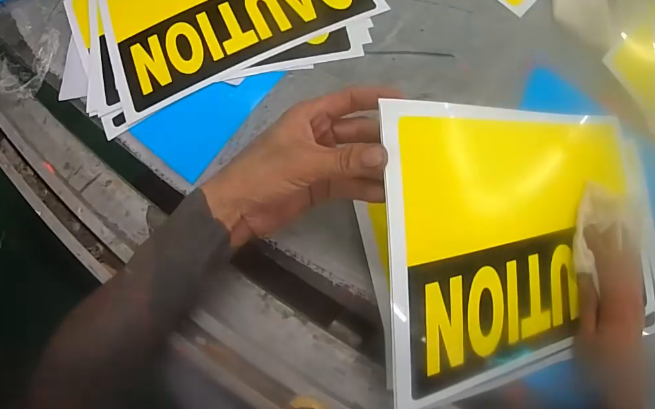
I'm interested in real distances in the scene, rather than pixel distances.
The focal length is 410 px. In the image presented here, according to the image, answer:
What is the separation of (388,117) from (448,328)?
0.18 meters

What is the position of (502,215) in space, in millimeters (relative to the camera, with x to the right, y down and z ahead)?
(154, 12, 337)

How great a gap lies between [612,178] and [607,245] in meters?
0.09

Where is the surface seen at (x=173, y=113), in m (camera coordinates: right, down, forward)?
(-0.179, -0.103, 0.441)

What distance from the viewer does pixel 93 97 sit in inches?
17.36

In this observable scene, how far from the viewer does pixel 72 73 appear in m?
0.45

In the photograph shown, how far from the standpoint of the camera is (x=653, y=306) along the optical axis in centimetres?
36.1

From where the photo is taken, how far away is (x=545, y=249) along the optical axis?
359 mm

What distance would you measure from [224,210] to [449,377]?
234 mm

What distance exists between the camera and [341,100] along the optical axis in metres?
0.32

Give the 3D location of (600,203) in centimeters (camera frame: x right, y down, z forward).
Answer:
(29.8, 0.4, 37.6)

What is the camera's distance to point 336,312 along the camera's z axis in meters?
0.44

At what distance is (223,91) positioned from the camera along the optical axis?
17.57 inches

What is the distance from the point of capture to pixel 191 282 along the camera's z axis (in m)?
0.32

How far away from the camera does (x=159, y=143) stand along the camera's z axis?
0.44 meters

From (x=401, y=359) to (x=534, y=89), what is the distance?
0.35m

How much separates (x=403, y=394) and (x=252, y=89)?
352 millimetres

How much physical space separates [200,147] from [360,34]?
9.03 inches
